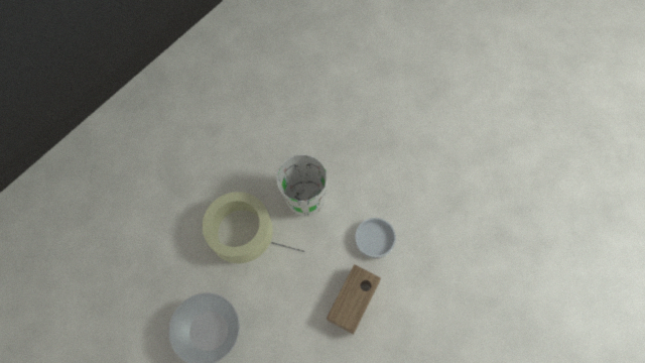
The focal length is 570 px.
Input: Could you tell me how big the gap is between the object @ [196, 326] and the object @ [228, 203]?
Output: 5.9 centimeters
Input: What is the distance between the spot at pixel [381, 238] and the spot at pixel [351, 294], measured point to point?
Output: 11.3 centimeters
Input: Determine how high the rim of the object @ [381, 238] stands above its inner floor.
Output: 1.5 centimeters
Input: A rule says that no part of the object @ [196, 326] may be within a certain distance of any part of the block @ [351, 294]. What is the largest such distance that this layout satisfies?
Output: 13.0 centimeters
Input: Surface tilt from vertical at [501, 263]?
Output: 90 degrees
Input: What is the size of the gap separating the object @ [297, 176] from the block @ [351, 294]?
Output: 10.8 centimeters
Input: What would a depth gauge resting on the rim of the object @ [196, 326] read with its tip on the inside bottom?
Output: 3.1 centimeters
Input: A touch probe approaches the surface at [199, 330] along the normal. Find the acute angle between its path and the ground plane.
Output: 90 degrees
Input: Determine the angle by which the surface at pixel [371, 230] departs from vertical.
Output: 90 degrees
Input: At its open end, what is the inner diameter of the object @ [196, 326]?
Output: 10.4 centimeters
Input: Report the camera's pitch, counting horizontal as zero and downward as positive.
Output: 69 degrees
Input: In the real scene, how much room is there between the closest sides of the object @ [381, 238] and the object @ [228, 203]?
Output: 13.6 centimeters
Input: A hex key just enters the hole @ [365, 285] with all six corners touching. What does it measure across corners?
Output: 1.8 centimeters
